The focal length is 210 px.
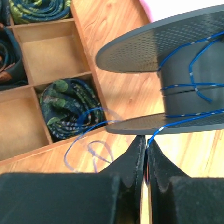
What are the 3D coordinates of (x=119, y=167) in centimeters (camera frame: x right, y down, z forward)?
(0.4, 2.3, 8.8)

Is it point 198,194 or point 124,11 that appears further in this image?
point 124,11

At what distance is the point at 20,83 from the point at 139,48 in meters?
0.210

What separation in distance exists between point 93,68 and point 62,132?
10.3cm

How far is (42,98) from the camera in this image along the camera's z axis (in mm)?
281

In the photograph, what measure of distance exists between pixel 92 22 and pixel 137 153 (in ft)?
1.091

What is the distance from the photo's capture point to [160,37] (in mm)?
134

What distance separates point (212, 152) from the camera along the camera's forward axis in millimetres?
397

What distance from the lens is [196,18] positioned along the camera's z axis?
0.110 metres

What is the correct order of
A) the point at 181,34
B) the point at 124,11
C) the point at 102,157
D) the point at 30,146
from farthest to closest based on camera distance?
the point at 124,11 → the point at 102,157 → the point at 30,146 → the point at 181,34

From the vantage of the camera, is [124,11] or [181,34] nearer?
[181,34]

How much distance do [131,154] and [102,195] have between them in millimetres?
72

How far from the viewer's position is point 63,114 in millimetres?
293

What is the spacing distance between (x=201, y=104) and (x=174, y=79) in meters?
0.031

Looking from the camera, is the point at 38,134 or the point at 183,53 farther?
the point at 38,134

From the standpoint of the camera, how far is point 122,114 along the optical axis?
1.214 feet

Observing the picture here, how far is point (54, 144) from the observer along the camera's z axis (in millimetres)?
293

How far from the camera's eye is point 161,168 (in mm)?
86

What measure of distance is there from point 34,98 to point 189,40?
0.721 feet

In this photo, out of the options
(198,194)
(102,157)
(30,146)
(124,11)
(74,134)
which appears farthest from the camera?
(124,11)

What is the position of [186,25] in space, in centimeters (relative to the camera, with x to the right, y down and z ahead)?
(4.5, -5.2, 11.9)

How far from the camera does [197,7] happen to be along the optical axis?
16.13 inches

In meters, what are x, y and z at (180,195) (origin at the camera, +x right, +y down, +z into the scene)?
(0.011, 0.014, 0.032)
